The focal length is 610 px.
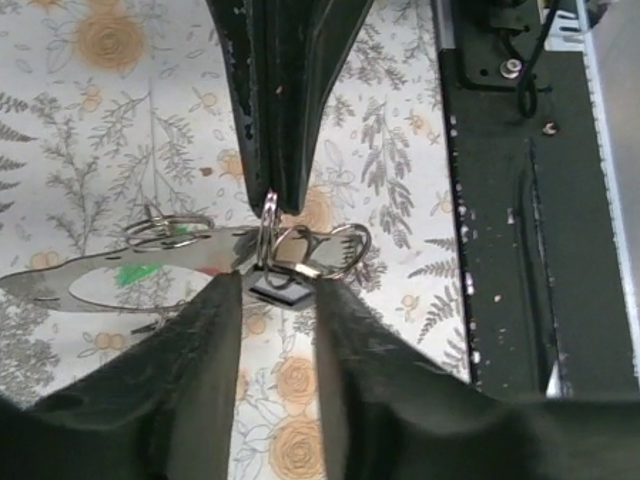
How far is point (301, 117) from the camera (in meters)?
0.128

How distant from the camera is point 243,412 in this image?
1.210 ft

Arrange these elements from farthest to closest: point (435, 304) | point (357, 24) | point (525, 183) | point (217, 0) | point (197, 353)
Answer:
point (525, 183), point (435, 304), point (357, 24), point (217, 0), point (197, 353)

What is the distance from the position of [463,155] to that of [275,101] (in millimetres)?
335

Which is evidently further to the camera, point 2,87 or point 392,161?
point 392,161

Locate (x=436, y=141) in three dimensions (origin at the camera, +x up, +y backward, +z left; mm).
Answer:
(71, -441, -83)

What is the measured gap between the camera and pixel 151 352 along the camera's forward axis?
93 mm

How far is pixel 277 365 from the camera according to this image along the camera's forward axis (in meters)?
0.380

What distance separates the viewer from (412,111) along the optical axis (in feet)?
1.447

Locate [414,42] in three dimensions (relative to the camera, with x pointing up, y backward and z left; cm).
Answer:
(14.7, -45.4, -6.9)

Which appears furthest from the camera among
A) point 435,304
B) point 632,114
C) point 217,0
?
point 632,114

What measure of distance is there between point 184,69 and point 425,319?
0.232 meters

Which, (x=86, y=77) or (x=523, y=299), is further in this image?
(x=523, y=299)

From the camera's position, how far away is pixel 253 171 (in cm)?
13.6

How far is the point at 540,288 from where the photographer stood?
1.428ft

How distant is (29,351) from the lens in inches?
13.62

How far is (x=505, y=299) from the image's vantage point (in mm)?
426

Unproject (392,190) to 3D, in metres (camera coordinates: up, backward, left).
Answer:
(0.035, -0.424, -0.049)

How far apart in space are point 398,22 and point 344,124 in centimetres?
9.7

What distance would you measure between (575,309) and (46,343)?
1.135 ft

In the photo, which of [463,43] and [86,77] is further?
[463,43]

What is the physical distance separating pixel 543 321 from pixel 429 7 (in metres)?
0.245

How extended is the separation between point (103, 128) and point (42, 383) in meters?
0.160
